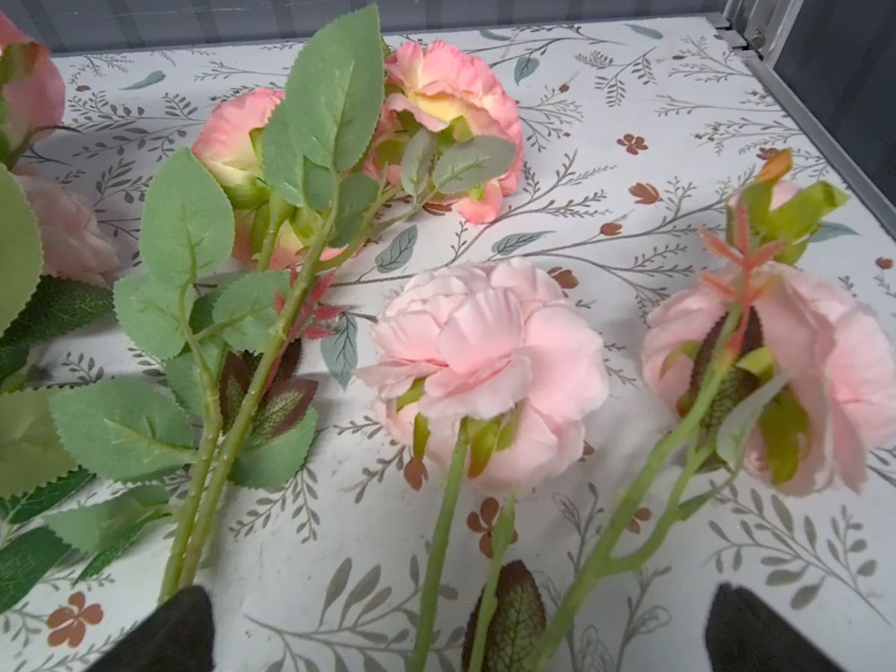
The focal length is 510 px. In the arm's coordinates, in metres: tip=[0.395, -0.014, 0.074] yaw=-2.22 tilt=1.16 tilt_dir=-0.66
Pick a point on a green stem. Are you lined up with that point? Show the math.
Green stem: at (494, 573)
Going straight down, the gripper lands at: (469, 666)
Offset right in the picture: about 0.006 m
Offset up in the picture: about 0.017 m
Picture right, in the arm's axes = (cos(yaw), sin(yaw)) = (cos(-2.22), sin(-2.22)) = (-0.605, -0.797)
Picture up, in the arm's axes = (-sin(yaw), cos(yaw)) = (0.797, -0.605)
Move = offset right * picture right + offset up * picture up = 0.006 * (-0.605, -0.797) + 0.017 * (0.797, -0.605) = (0.010, -0.015) m
Target = tip + move = (0.395, -0.014) + (0.010, -0.015) = (0.405, -0.029) m
Distance to move = sqrt(0.010^2 + (-0.015)^2) = 0.018 m
Lined up (within 0.02 m)? 0.018 < 0.02, so yes
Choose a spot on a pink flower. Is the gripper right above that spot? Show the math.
Pink flower: at (479, 332)
Going straight down, the gripper lands at: (469, 666)
Offset right in the picture: about 0.002 m
Offset up in the picture: about 0.069 m
Picture right, in the arm's axes = (cos(yaw), sin(yaw)) = (cos(-2.22), sin(-2.22)) = (-0.605, -0.797)
Picture up, in the arm's axes = (-sin(yaw), cos(yaw)) = (0.797, -0.605)
Move = offset right * picture right + offset up * picture up = 0.002 * (-0.605, -0.797) + 0.069 * (0.797, -0.605) = (0.054, -0.043) m
Target = tip + move = (0.395, -0.014) + (0.054, -0.043) = (0.449, -0.057) m
Distance to move = sqrt(0.054^2 + (-0.043)^2) = 0.069 m
Lined up (within 0.02 m)? 0.069 >= 0.02, so no
